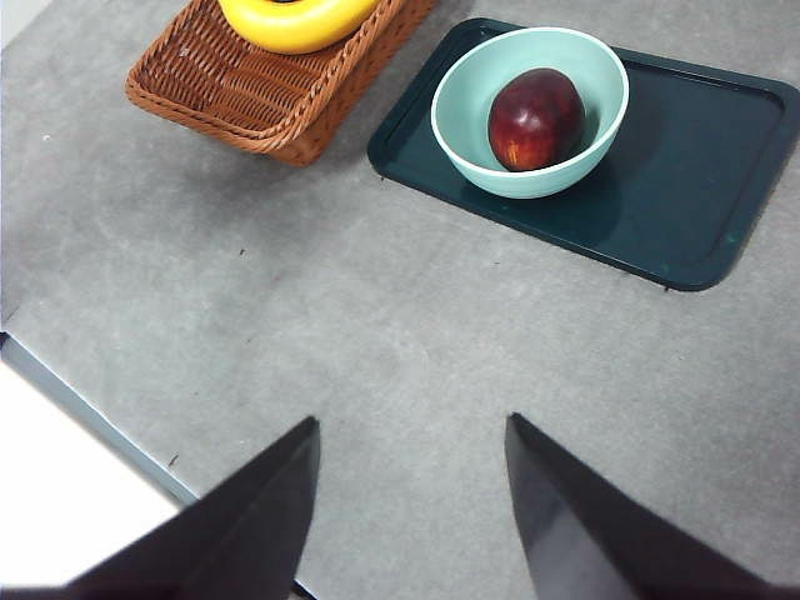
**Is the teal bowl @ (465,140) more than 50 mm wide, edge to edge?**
Yes.

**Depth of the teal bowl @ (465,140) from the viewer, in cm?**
Approx. 38.8 cm.

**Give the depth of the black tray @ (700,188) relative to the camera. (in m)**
Approx. 0.356 m.

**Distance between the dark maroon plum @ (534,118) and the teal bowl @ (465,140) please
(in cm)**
Approx. 5.7 cm.

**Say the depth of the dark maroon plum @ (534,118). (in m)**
Approx. 0.346 m.

